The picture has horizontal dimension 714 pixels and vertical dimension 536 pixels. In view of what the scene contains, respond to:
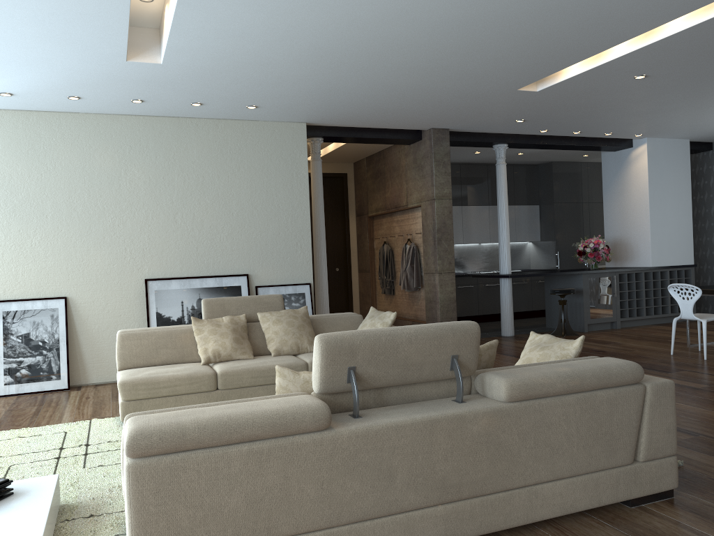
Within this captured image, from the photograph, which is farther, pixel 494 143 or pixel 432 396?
pixel 494 143

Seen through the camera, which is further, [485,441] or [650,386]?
[650,386]

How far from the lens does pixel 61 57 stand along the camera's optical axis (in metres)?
5.03

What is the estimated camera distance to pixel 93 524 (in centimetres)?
301

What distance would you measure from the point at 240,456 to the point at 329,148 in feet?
26.6

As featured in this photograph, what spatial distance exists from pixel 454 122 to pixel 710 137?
4.86m

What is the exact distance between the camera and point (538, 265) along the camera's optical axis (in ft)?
40.9

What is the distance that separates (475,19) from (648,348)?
4973mm

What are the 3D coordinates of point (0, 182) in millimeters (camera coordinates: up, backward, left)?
(898, -6504, 3751)

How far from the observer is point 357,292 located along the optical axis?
11133mm

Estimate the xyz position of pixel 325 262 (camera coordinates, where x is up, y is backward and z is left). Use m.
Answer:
(0.07, -8.27, 0.42)

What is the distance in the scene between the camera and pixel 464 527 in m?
2.61

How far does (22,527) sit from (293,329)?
3.37 metres

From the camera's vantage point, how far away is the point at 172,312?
7.06 metres

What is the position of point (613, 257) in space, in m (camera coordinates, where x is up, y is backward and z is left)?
(0.19, -10.60, -4.39)

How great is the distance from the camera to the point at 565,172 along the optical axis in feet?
39.5

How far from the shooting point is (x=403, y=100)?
22.6 feet

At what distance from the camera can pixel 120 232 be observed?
6942 mm

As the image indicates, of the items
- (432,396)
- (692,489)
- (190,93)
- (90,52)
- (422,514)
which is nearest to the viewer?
(422,514)

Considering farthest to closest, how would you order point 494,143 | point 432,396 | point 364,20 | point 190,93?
point 494,143, point 190,93, point 364,20, point 432,396

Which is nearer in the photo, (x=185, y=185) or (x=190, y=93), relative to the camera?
(x=190, y=93)

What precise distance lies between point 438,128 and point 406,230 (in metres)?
1.74

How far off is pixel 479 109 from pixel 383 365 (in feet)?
18.1
